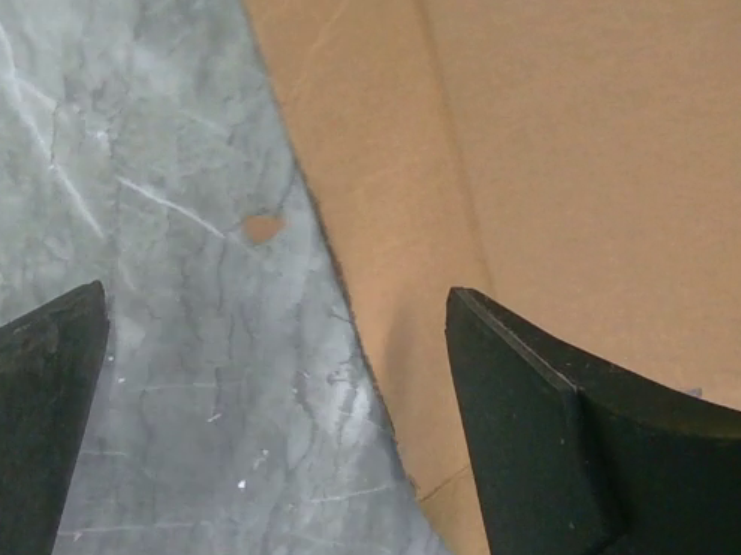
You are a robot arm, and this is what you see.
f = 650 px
fingertip distance (the cardboard at pixel x=595, y=54): 11.7 cm.
